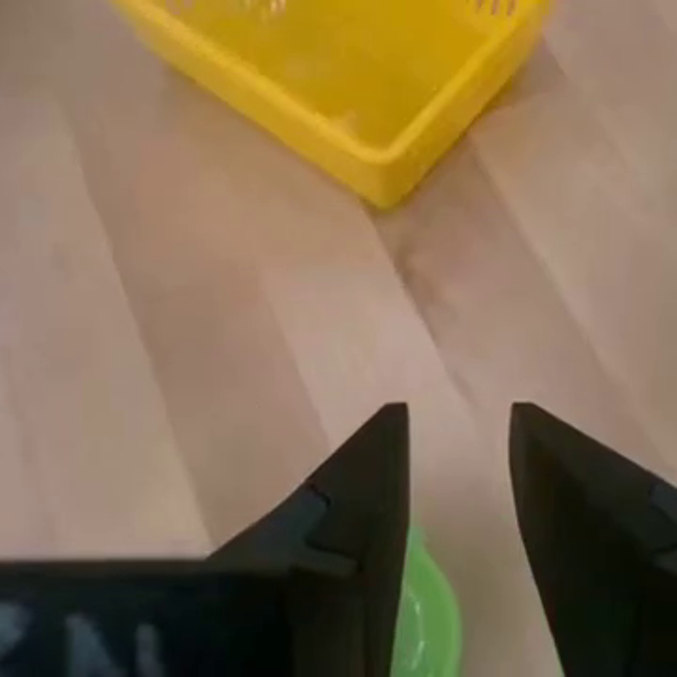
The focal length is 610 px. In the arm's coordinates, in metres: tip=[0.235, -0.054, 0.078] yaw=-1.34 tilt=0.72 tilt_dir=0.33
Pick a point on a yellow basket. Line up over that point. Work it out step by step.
Yellow basket: pixel (365, 76)
Where the gripper would land: (464, 495)
Error right in the picture: about -0.037 m
Error up in the picture: about 0.164 m
Picture right, in the arm's axes = (cos(yaw), sin(yaw)) = (cos(-1.34), sin(-1.34)) = (0.229, -0.973)
Picture up, in the arm's axes = (-sin(yaw), cos(yaw)) = (0.973, 0.229)
Move = error right * picture right + error up * picture up = -0.037 * (0.229, -0.973) + 0.164 * (0.973, 0.229) = (0.151, 0.074) m
Target = tip + move = (0.235, -0.054) + (0.151, 0.074) = (0.386, 0.020) m
Length of the move = sqrt(0.151^2 + 0.074^2) = 0.168 m
Lined up to begin with (within 0.02 m)? 0.168 >= 0.02, so no
